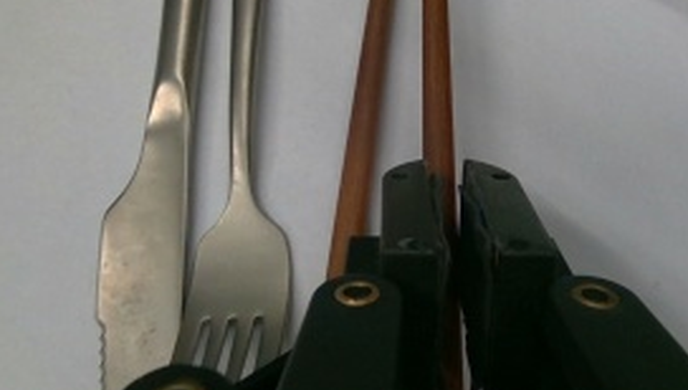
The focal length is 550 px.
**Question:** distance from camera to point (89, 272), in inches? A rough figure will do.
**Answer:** ~5 in

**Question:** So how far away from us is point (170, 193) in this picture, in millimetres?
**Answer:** ~138 mm

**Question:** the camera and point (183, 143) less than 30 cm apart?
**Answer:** yes

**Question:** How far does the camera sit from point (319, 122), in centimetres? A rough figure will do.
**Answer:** ~14 cm

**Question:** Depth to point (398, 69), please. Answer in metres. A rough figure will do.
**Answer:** ~0.14 m

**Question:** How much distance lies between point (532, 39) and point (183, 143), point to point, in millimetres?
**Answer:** ~93 mm

